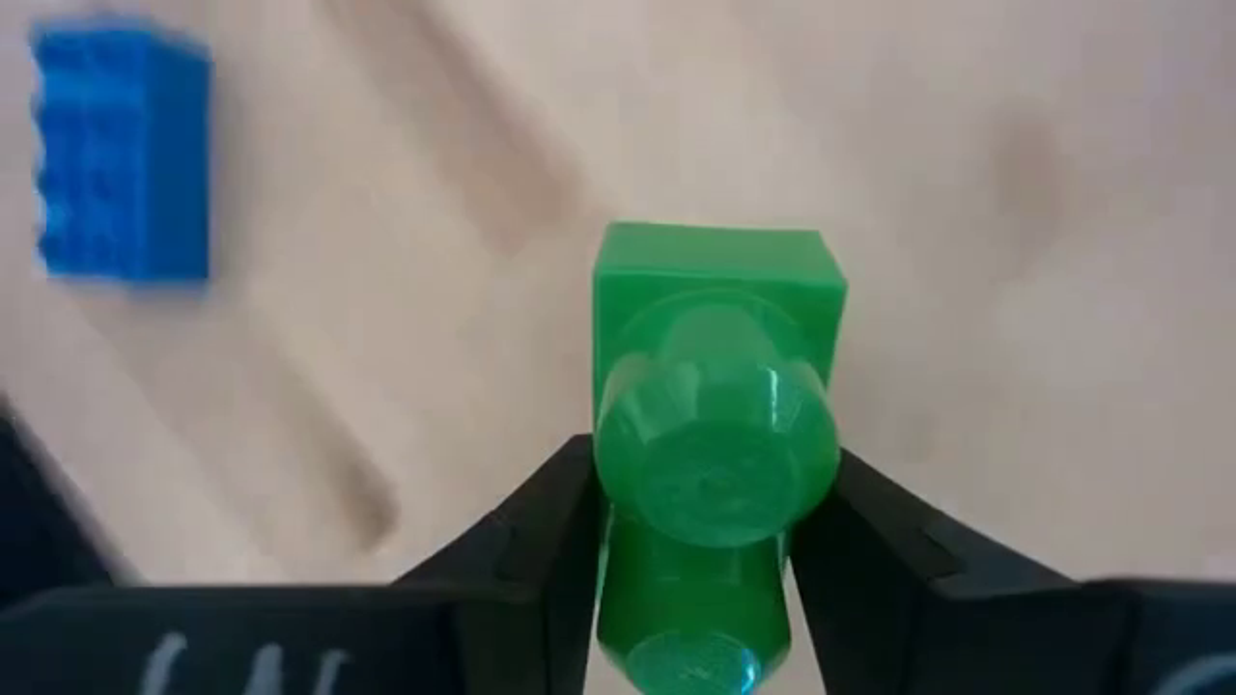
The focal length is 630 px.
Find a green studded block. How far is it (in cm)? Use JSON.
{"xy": [713, 389], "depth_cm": 6.5}
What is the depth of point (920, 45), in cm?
13.5
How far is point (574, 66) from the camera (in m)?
0.15
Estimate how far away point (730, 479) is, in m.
0.07
